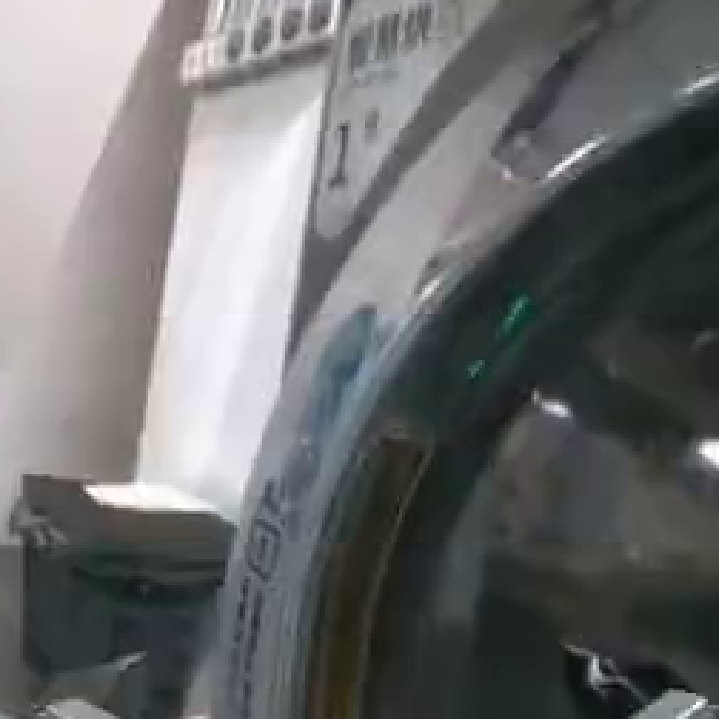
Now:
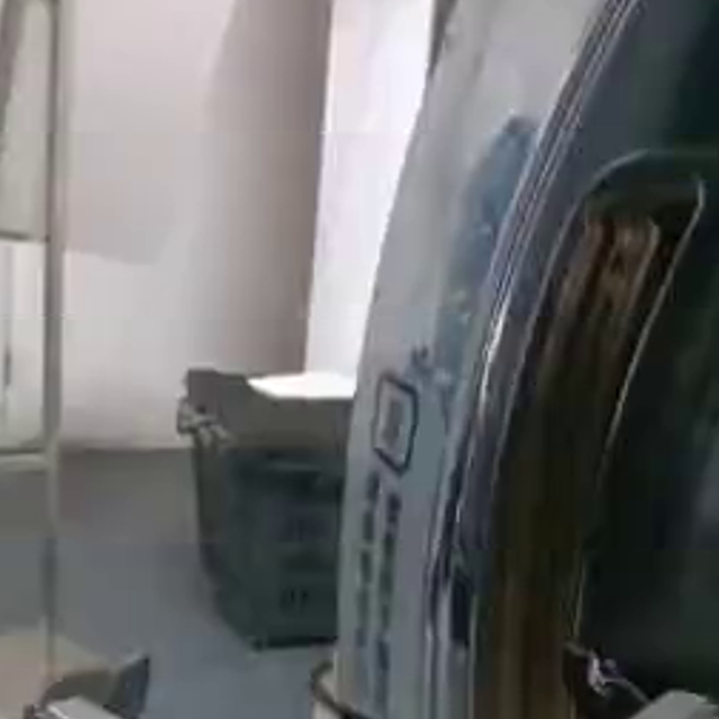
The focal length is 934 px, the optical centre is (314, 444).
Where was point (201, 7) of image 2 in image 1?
[72, 152]
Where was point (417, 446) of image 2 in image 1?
[276, 562]
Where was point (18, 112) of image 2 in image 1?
out of view
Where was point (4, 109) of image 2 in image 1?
out of view
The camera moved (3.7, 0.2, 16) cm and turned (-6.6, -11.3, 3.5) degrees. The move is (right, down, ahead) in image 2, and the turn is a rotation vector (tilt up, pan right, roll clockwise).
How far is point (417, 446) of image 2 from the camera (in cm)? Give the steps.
In image 1: (276, 562)
Lens distortion: small
Corrected for the turn = (276, 562) rotated by (6.6, 11.3, -3.5) degrees = (465, 451)
Shift in x = 465 − 417 = 48 px
Pixels from centre = 465 − 314 = 151 px
Depth = (focal length × move right − pixels from centre × move ahead) / shift = (934 × 3.7 − 151 × 16) / 48 = (3455.8 − 2416) / 48 = 1039.8 / 48 = 21.7 cm
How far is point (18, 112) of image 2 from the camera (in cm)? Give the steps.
In image 1: out of view, so can't triangulate
Depth by eye ≈ 125.8 cm
